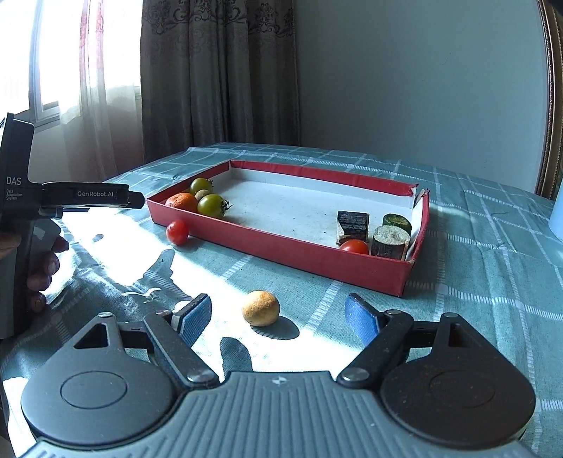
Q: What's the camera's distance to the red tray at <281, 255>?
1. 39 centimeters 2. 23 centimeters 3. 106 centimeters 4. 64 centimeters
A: 2. 23 centimeters
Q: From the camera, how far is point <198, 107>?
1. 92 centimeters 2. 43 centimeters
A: 1. 92 centimeters
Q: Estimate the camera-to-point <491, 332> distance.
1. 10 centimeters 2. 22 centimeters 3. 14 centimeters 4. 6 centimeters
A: 3. 14 centimeters
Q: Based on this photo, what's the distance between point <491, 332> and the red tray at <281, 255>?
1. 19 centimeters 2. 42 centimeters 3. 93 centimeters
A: 1. 19 centimeters
